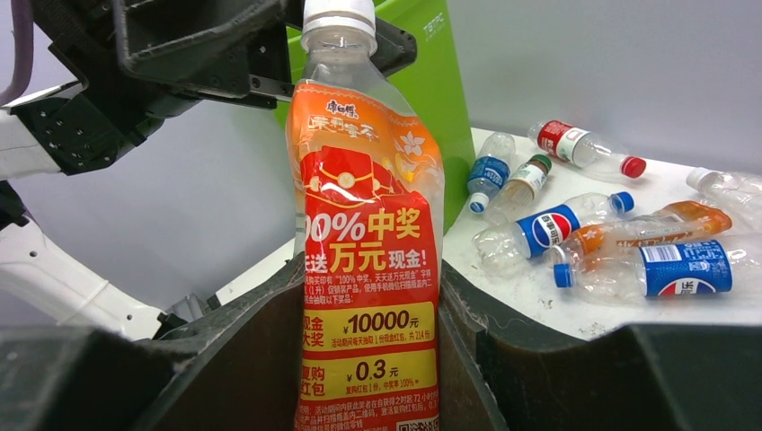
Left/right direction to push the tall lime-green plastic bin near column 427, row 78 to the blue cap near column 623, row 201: right.
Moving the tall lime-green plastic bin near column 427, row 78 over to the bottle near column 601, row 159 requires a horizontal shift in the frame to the right.
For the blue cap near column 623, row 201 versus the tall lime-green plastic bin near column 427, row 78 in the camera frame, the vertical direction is down.
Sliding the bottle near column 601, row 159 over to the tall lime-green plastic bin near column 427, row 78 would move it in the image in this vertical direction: up.
